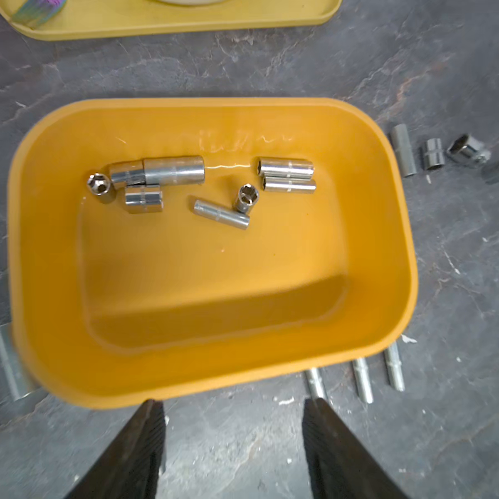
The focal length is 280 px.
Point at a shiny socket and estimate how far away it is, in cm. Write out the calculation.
Position in the image: (208, 210)
Edge pixels: (193, 205), (248, 223)
Size in pixels = sqrt((248 - 193)^2 + (223 - 205)^2) = 58 px
Real size ≈ 4.6 cm
Distance from the camera = focal length * real size / size in pixels = 280 * 4.6 / 58 = 22.2 cm
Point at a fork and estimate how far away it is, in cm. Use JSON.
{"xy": [37, 16], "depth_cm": 22.4}
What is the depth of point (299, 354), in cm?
17.7
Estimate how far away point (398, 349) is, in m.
0.252
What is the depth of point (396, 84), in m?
0.291
